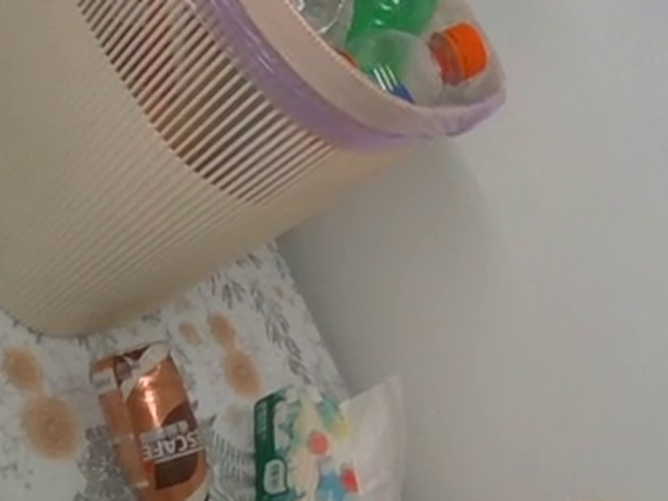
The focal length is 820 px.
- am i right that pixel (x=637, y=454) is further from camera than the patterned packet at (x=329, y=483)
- yep
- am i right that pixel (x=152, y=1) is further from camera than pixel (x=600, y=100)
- nope
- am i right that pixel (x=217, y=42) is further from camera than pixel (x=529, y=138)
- nope
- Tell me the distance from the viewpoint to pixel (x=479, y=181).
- Roughly 74.7 centimeters from the viewpoint.
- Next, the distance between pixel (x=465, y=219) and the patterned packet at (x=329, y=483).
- Close to 28.0 centimeters.
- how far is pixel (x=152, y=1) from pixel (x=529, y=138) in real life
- About 41.6 centimeters.
